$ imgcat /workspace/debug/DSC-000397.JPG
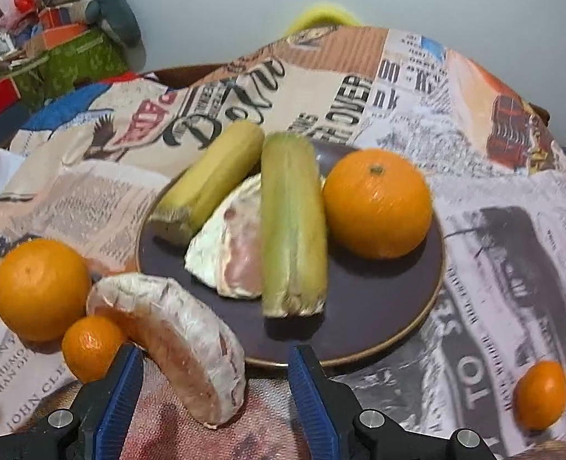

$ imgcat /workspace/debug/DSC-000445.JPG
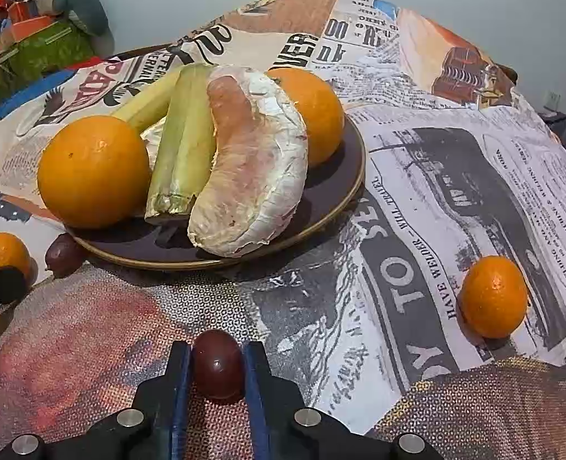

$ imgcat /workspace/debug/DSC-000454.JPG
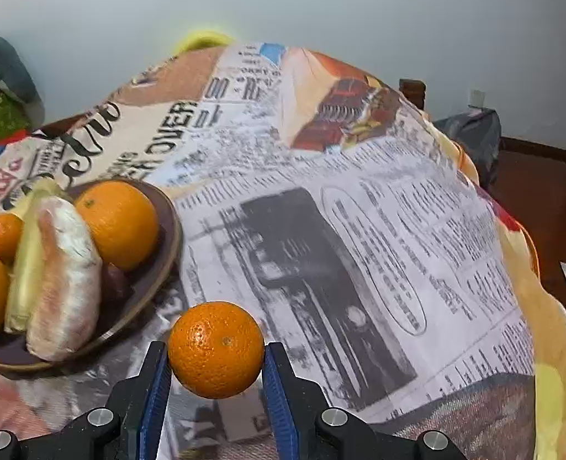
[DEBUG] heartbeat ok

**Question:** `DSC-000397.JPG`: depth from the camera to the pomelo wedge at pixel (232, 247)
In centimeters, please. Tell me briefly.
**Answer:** Around 19.4 cm.

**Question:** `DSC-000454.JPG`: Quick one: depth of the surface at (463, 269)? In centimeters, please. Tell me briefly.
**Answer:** It's roughly 22.7 cm from the lens.

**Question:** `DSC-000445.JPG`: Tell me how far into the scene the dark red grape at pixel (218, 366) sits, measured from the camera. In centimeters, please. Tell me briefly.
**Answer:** Its depth is about 10.5 cm.

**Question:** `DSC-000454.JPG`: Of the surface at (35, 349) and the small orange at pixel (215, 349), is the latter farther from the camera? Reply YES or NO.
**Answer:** NO

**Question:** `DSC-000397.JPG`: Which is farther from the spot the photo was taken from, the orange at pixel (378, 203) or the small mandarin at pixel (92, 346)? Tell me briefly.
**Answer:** The orange, it's more distant.

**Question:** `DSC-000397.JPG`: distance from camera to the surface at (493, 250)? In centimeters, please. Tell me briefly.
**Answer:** Depth: 20.6 cm.

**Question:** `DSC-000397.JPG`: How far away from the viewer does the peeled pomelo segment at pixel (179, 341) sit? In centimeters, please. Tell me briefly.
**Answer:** Close to 12.8 cm.

